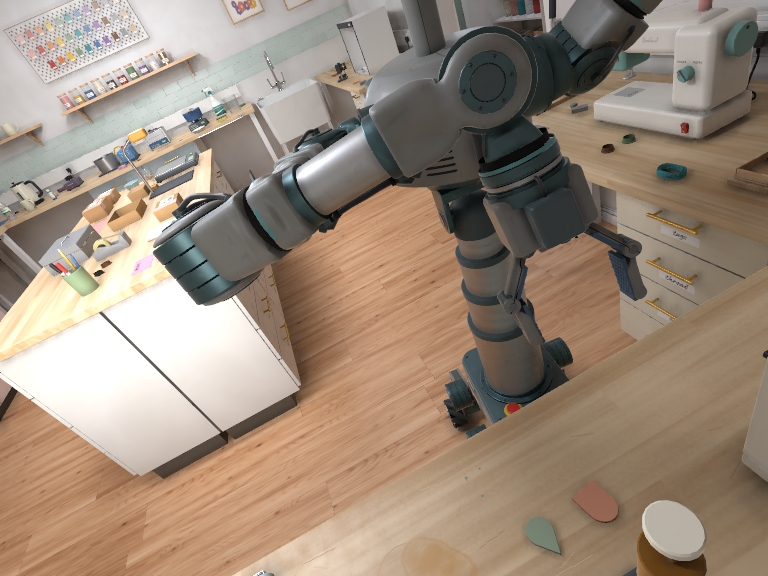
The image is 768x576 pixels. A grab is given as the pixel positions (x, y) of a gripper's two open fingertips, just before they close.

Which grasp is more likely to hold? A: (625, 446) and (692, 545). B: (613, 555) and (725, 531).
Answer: B

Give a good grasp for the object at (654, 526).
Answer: [[622, 530], [725, 569]]

